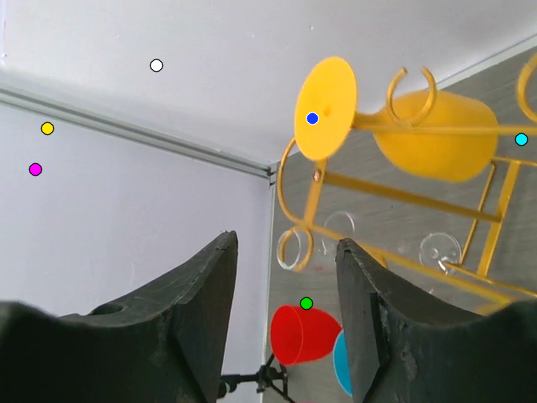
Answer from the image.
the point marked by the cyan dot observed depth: 18.3 in
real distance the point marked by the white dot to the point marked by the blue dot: 17.4 in
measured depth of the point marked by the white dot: 24.8 in
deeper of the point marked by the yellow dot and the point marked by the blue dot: the point marked by the yellow dot
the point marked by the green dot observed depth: 30.0 in
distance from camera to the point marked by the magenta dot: 29.0 in
